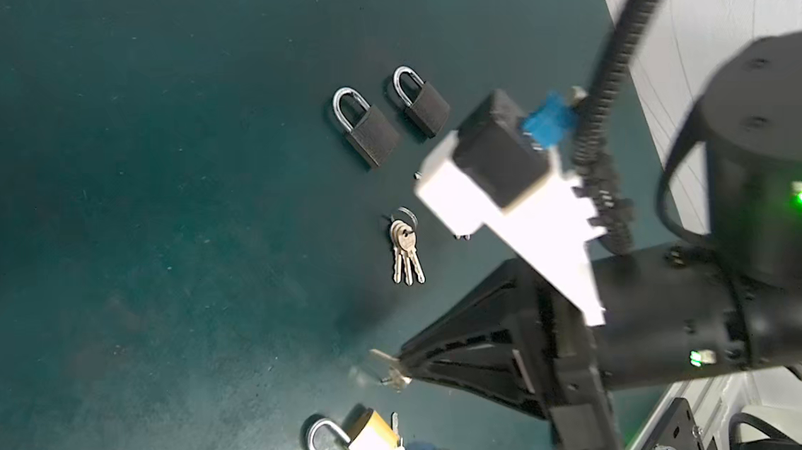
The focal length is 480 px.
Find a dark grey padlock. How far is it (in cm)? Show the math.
Location: (372, 136)
Endpoints: (335, 93), (389, 153)
Size in pixels = √((389 − 335)² + (153 − 93)²) = 81 px
Physical size ≈ 5.2 cm
Depth = focal length × physical size / size in pixels = 480 × 5.2 / 81 = 30.8 cm
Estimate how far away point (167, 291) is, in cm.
23.3
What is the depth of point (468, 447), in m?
0.330
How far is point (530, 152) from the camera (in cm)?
17.5
